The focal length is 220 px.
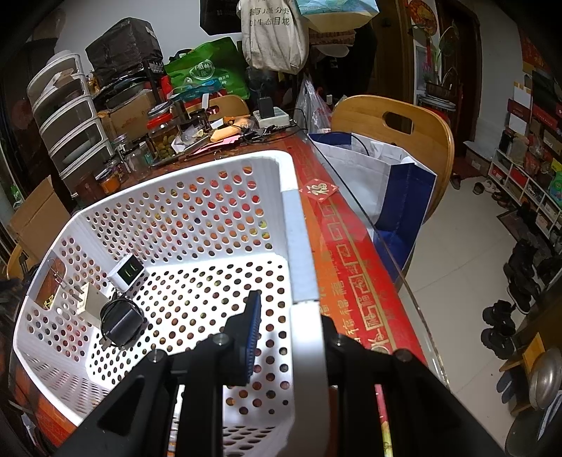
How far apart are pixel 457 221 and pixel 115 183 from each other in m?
2.00

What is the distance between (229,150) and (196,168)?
14.99 inches

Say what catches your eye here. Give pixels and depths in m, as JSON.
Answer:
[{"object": "wooden chair", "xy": [393, 130], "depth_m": 0.470}, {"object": "blue-white bag", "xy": [386, 183], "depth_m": 0.434}, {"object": "white charger", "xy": [125, 272], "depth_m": 0.237}, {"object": "black adapter", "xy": [121, 325], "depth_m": 0.183}]

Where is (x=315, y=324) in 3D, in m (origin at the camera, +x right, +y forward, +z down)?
(0.014, 0.074, 0.031)

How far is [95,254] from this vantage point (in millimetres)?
234

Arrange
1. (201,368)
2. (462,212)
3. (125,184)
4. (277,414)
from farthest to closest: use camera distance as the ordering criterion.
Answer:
1. (462,212)
2. (125,184)
3. (277,414)
4. (201,368)

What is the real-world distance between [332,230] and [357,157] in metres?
0.26

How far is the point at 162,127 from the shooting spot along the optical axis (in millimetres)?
541

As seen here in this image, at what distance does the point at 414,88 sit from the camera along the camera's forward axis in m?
1.34

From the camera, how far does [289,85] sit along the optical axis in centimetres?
81.2

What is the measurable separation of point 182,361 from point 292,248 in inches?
2.81

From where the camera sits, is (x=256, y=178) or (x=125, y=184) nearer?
(x=256, y=178)

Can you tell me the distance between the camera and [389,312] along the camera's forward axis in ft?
0.65

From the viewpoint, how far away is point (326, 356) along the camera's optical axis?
2.72 inches

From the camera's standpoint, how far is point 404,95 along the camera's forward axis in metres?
1.48

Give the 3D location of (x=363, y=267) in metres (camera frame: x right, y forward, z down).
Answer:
(0.101, 0.241, 0.032)

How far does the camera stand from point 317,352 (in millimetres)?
69

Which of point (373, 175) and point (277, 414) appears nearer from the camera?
point (277, 414)
